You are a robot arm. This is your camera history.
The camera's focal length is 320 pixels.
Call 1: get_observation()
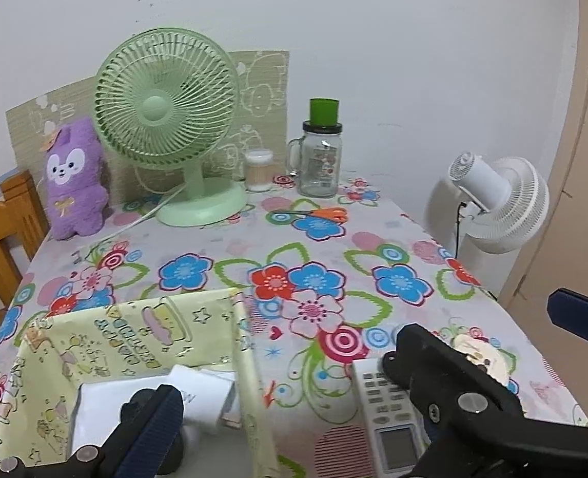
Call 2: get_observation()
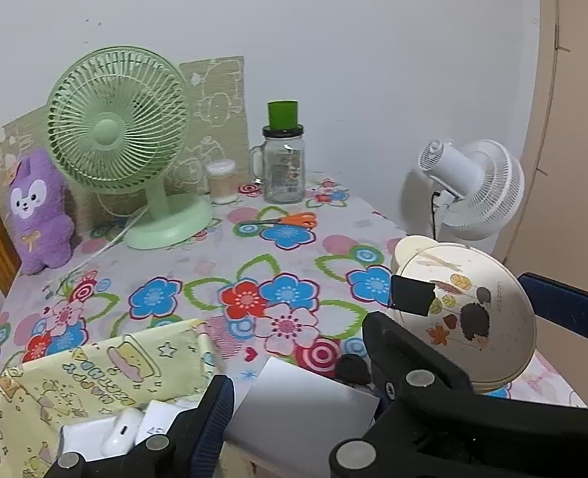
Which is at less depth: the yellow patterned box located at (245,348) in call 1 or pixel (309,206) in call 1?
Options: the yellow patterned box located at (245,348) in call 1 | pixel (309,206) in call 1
the yellow patterned box located at (245,348) in call 1
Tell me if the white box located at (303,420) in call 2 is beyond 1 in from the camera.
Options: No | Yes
Yes
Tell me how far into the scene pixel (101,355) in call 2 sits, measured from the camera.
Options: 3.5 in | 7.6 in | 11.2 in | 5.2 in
7.6 in
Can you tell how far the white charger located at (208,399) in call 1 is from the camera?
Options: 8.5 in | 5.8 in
8.5 in
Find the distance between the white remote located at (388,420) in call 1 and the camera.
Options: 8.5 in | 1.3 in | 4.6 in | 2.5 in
8.5 in
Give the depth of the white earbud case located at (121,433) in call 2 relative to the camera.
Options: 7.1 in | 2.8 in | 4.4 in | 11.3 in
7.1 in
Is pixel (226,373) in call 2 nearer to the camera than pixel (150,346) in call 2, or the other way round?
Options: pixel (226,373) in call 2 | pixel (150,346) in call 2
pixel (150,346) in call 2
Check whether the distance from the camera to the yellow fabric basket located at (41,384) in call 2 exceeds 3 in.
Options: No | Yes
Yes
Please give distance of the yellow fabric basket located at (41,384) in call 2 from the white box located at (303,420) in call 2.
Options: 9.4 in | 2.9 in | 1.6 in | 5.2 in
9.4 in
